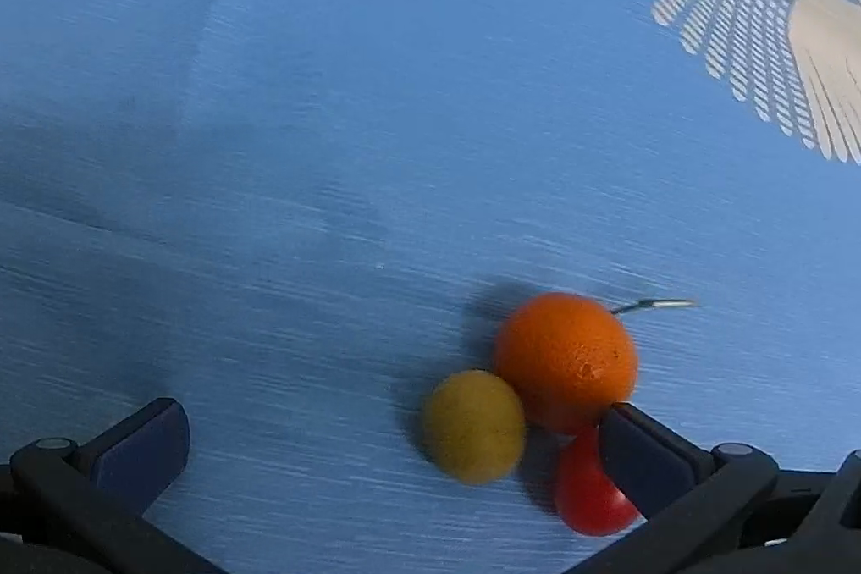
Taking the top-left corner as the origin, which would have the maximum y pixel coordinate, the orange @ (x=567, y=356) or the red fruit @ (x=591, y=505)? The red fruit.
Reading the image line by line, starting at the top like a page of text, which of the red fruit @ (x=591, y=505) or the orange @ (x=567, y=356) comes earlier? The orange.
